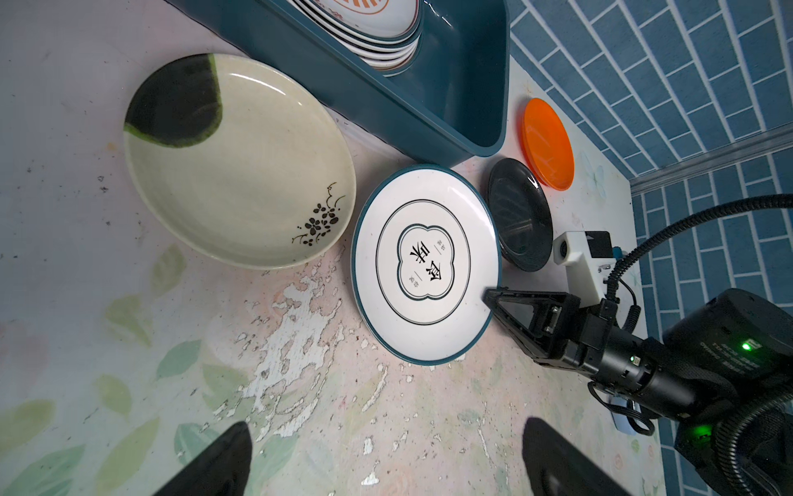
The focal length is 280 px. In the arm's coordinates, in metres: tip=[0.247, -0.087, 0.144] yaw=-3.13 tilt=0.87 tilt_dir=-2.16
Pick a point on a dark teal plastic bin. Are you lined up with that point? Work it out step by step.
Dark teal plastic bin: pixel (439, 100)
Spot straight below the gripper: (279, 381)
Error right in the image ≈ 0.165 m
Error up in the image ≈ 0.296 m
Image right, in the arm's axes = (cos(yaw), sin(yaw)) = (cos(-3.13), sin(-3.13)) = (-1.000, -0.012)
Image up, in the arm's axes = (-sin(yaw), cos(yaw)) = (0.012, -1.000)
Move = error right × image right + error up × image up = 0.165 × (-1.000, -0.012) + 0.296 × (0.012, -1.000) = (-0.161, -0.298) m
New position = tip + move = (0.247, -0.087) + (-0.161, -0.298) = (0.086, -0.385) m
Distance to move = √((-0.161)² + (-0.298)²) = 0.339 m
Lined up (within 0.02 m)? 0.339 ≥ 0.02, so no
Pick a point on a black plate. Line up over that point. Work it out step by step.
Black plate: pixel (516, 197)
Spot straight below the gripper: (279, 381)
Error right in the image ≈ 0.310 m
Error up in the image ≈ 0.211 m
Image right, in the arm's axes = (cos(yaw), sin(yaw)) = (cos(-3.13), sin(-3.13)) = (-1.000, -0.012)
Image up, in the arm's axes = (-sin(yaw), cos(yaw)) = (0.012, -1.000)
Move = error right × image right + error up × image up = 0.310 × (-1.000, -0.012) + 0.211 × (0.012, -1.000) = (-0.307, -0.215) m
New position = tip + move = (0.247, -0.087) + (-0.307, -0.215) = (-0.060, -0.302) m
Distance to move = √((-0.307)² + (-0.215)²) = 0.375 m
Lined up before moving (within 0.02 m)? 0.375 ≥ 0.02, so no
